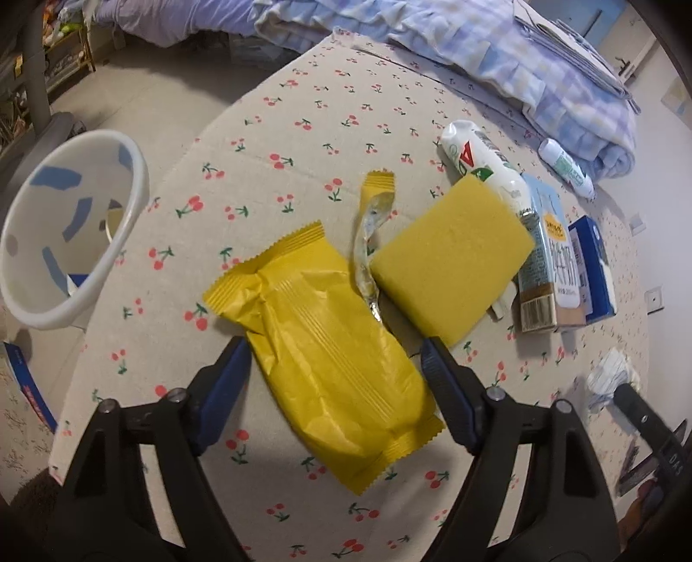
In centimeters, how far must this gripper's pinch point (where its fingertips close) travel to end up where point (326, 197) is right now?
8.7

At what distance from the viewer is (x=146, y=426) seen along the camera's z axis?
56 mm

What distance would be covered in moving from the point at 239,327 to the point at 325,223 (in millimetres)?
75

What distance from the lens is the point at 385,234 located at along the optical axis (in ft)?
0.526

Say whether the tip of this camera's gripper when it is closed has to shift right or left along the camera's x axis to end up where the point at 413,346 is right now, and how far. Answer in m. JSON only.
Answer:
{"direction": "right", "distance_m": 0.043}

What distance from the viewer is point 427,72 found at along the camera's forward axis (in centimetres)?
26.7

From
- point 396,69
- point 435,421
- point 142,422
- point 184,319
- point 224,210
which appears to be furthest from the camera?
point 396,69

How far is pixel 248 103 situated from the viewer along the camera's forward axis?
0.182 meters

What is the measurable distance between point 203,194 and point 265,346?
0.101 meters

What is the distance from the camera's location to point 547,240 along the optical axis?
13.9 cm

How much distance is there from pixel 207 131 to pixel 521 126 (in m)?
0.405

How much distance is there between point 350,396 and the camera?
3.95 inches

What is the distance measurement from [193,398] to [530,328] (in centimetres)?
19.0

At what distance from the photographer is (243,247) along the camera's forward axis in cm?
13.9

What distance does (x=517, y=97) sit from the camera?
0.219 m

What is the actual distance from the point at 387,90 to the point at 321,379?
0.272 metres

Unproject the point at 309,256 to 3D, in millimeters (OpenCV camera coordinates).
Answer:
(-13, -7, 126)

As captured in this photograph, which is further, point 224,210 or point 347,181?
point 347,181

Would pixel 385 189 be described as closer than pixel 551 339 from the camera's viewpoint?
Yes

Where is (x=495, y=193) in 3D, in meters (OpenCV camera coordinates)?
(0.104, -0.051, 0.145)

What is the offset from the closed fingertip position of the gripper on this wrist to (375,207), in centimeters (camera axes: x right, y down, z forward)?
(2.0, -6.7, 0.0)

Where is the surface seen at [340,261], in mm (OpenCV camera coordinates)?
(2, -5, 126)

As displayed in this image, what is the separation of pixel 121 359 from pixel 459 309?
0.572ft

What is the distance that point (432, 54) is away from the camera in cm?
25.2

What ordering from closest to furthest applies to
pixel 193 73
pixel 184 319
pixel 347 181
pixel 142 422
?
pixel 142 422, pixel 184 319, pixel 347 181, pixel 193 73

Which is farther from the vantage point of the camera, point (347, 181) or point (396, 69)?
point (396, 69)

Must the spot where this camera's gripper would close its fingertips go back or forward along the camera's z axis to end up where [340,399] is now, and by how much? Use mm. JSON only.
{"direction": "back", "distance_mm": 30}
